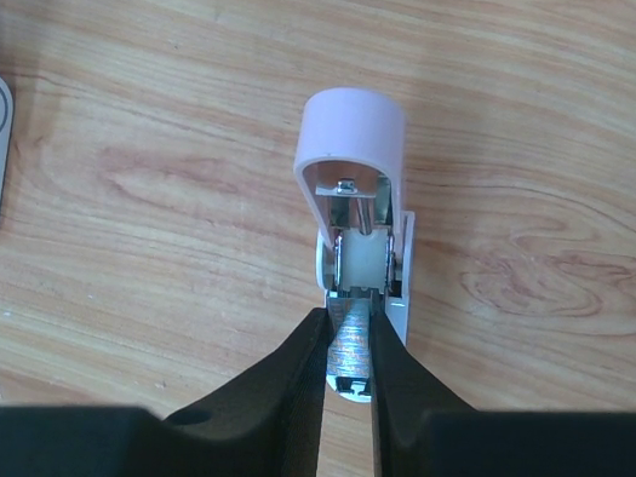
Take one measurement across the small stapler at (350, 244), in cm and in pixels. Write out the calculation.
Real size: about 2.8 cm
Edge pixels: (316, 248), (412, 239)
Size in pixels = sqrt((412 - 316)^2 + (248 - 239)^2) = 96 px
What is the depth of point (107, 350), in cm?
19.2
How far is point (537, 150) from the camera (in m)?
0.162
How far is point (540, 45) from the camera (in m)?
0.156
